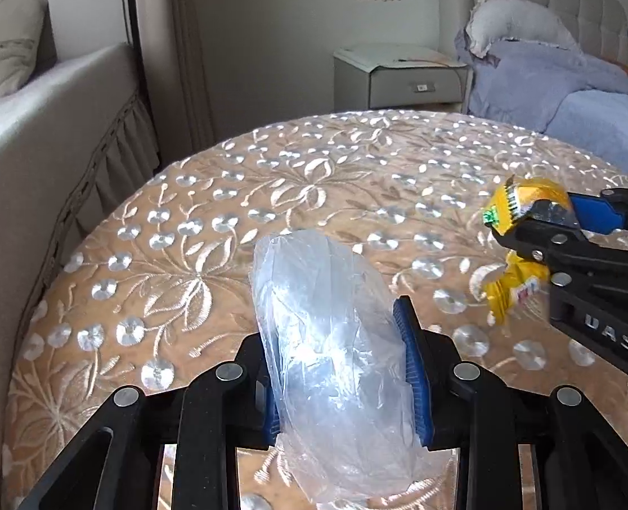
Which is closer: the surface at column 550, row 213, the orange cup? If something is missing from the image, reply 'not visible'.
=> not visible
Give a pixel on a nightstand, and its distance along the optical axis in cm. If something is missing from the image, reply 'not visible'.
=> column 399, row 80, 110.2 centimetres
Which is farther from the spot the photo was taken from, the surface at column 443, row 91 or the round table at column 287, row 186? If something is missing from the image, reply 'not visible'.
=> the surface at column 443, row 91
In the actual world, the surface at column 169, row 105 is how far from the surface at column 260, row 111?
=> ~62.3 centimetres
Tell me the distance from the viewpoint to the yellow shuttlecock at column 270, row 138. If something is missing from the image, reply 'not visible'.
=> not visible
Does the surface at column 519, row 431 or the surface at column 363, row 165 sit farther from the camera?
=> the surface at column 363, row 165
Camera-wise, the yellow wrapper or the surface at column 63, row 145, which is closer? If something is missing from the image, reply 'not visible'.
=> the yellow wrapper
